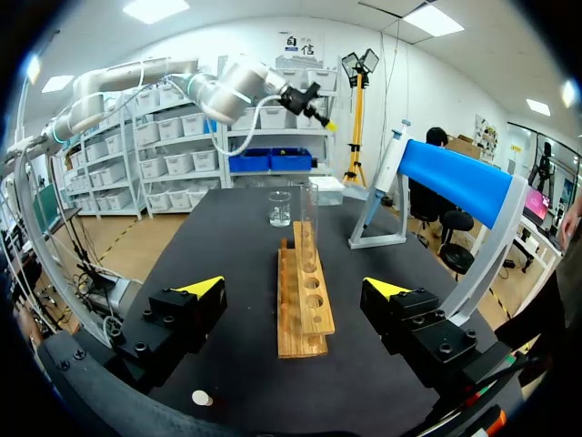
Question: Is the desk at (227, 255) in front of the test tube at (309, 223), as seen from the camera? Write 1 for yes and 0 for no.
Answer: 0

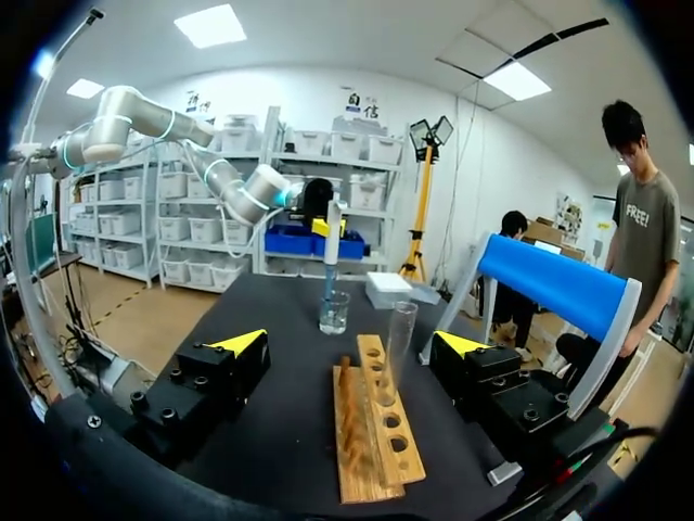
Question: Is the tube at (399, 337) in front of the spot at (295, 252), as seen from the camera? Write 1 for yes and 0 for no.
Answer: 1

